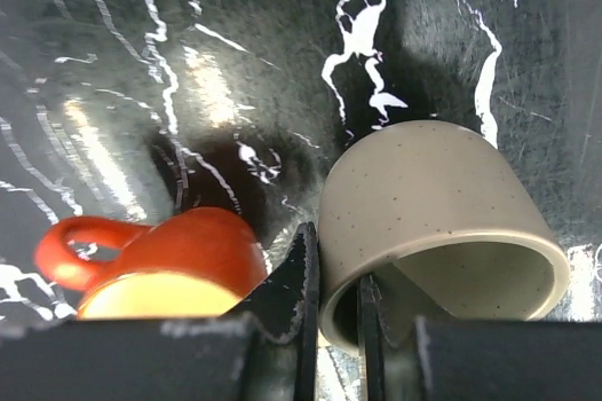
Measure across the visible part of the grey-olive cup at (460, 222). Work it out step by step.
Physical size ≈ 5.6 cm
Edge pixels: (319, 246), (537, 209)
Size in the image = √((537 - 319)² + (246 - 209)²) = 221 px
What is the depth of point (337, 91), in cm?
16.3
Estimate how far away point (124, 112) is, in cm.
16.7
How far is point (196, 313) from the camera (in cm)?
14.1
